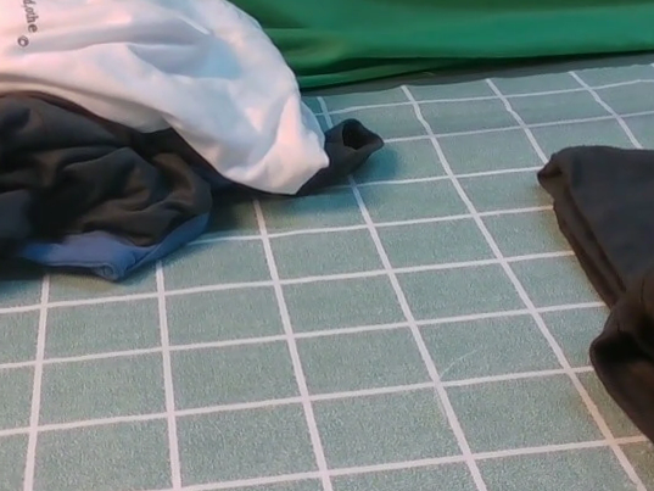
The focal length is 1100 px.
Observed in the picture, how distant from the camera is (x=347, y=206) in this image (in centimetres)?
51.1

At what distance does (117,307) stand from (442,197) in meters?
0.164

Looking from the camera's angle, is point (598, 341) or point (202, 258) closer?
point (598, 341)

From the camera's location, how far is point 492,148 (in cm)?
55.7

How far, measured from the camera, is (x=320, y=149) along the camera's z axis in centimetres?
49.5

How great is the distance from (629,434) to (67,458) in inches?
7.42

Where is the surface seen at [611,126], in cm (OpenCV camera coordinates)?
(14.5, -6.0, 57.4)

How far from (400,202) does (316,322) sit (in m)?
0.102

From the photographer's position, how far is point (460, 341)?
0.418 m

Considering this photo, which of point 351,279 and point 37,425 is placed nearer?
point 37,425

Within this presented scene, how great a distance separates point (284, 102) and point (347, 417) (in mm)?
182

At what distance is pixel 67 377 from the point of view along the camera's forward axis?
1.322 ft

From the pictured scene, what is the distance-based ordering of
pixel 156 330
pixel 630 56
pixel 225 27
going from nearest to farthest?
pixel 156 330, pixel 225 27, pixel 630 56

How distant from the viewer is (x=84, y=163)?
0.454 meters

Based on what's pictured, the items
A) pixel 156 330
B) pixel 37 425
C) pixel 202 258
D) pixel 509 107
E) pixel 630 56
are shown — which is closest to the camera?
pixel 37 425

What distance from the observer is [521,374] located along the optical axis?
15.75 inches

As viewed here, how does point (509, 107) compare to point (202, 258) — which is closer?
point (202, 258)

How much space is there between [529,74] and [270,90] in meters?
0.184

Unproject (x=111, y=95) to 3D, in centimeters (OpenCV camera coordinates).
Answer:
(-9.0, -6.2, 45.9)

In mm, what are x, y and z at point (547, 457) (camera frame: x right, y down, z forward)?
(72, 70, 362)

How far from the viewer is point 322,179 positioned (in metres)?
0.520

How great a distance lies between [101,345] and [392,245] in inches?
5.35

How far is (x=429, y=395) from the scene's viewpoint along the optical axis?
0.390 m
